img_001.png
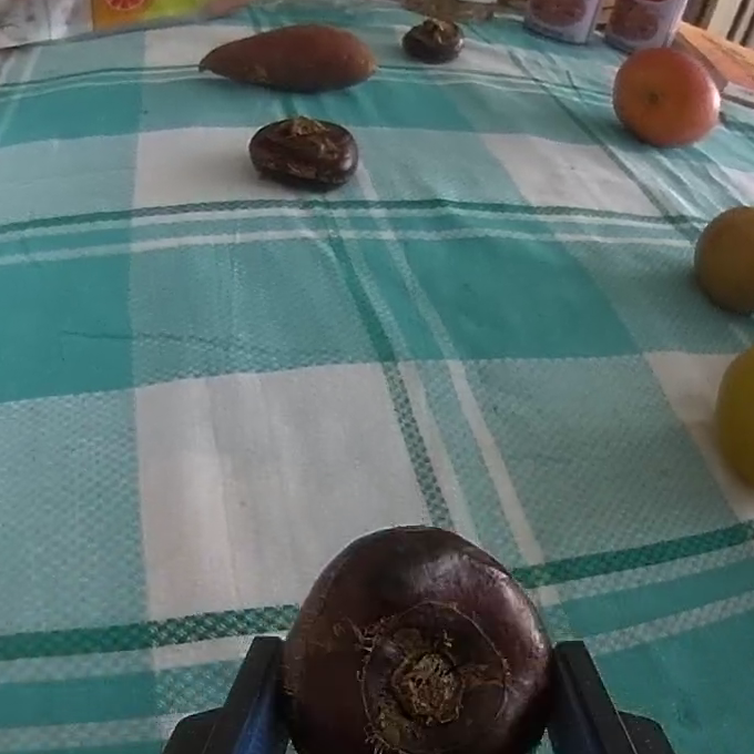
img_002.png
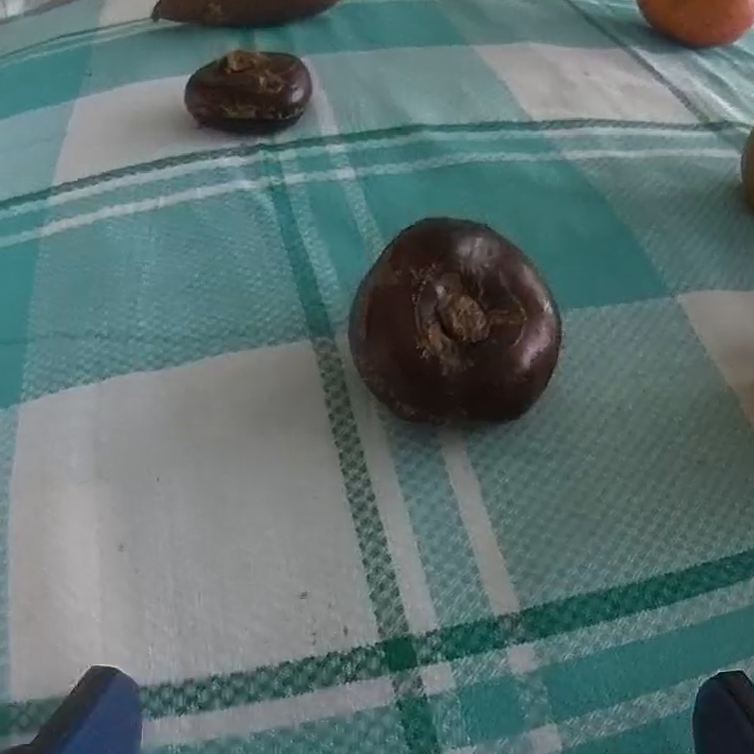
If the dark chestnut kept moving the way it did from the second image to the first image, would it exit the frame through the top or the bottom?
the bottom
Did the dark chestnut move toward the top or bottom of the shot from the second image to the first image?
bottom
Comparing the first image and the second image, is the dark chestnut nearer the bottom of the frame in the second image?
no
